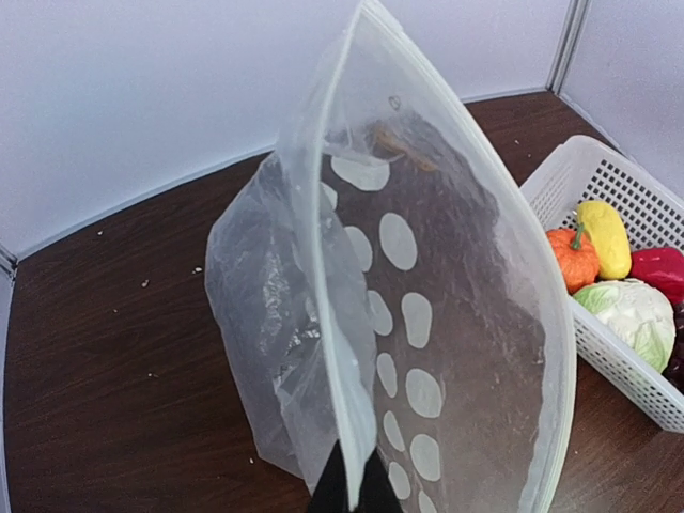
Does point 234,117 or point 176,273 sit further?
point 234,117

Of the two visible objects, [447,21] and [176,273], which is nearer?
[176,273]

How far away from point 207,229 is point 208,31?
0.878ft

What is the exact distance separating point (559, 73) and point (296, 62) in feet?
1.860

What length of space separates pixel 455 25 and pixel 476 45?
6.4cm

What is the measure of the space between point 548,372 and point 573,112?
722mm

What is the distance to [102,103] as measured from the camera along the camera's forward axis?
37.8cm

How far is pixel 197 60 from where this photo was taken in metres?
0.397

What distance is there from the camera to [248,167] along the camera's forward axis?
1.696ft

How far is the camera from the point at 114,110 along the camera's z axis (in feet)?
1.296

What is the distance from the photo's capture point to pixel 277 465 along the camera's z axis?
0.294 metres

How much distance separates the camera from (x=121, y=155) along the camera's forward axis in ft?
1.471

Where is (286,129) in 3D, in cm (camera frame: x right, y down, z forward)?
(-10.2, -21.8, 53.7)

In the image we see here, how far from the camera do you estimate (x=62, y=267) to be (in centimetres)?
43.5

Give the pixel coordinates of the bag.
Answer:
(449, 322)

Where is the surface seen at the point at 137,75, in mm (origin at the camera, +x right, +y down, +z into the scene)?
(-285, -256, 375)

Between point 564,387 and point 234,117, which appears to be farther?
point 234,117

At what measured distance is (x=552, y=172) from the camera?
348mm
